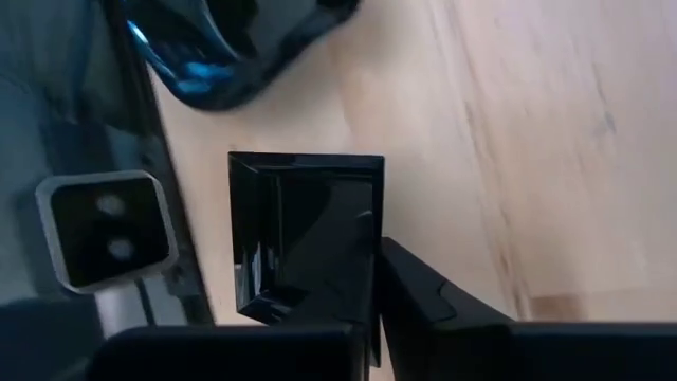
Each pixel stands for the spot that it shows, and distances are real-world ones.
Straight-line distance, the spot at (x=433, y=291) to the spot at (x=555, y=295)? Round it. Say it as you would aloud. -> six centimetres
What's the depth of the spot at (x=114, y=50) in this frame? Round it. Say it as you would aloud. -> seventeen centimetres
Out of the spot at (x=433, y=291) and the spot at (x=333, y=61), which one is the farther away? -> the spot at (x=333, y=61)
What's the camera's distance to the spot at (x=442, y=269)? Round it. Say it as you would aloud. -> eleven centimetres
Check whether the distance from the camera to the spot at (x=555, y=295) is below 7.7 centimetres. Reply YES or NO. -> NO
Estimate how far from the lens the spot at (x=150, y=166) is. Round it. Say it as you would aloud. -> sixteen centimetres
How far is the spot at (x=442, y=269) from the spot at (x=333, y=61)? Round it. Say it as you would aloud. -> eight centimetres
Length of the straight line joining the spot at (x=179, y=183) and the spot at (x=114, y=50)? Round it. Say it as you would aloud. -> eight centimetres
